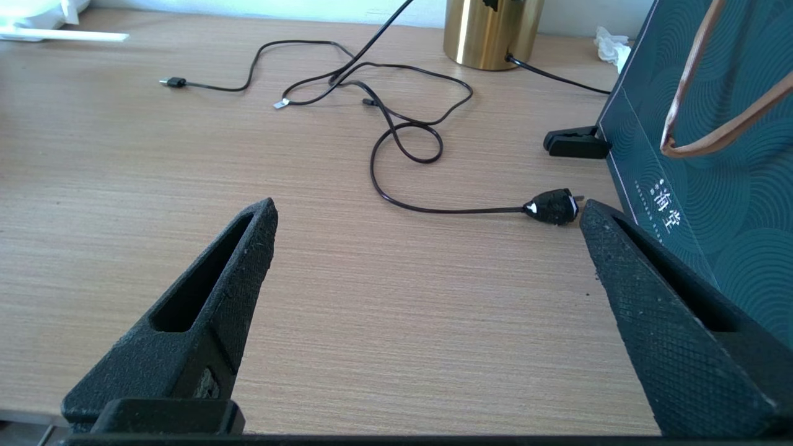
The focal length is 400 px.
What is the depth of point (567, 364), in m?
0.266
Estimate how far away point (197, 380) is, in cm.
7.1
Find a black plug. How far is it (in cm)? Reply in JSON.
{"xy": [551, 206], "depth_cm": 32.7}
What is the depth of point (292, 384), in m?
0.255
